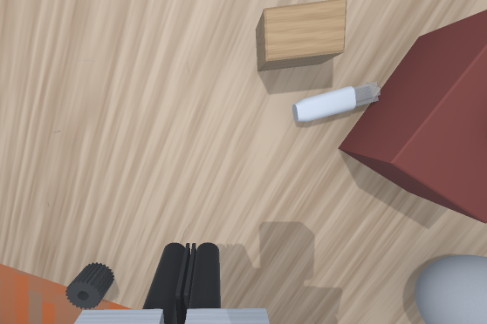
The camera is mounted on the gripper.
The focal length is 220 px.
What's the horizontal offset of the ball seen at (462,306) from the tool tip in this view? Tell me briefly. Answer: Something like 16.5 cm right.
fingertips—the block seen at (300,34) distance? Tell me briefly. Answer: 12.1 cm, roughly.
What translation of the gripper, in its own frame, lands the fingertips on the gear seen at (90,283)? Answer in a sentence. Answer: It needs 8.5 cm left, 6.4 cm down and 5.6 cm forward.
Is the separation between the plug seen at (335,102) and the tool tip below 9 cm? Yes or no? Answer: No.
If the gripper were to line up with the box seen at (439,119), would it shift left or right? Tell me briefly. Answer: Right for the box seen at (439,119).
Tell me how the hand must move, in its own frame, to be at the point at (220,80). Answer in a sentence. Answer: Go 1.4 cm right, 7.8 cm up and 8.1 cm forward.
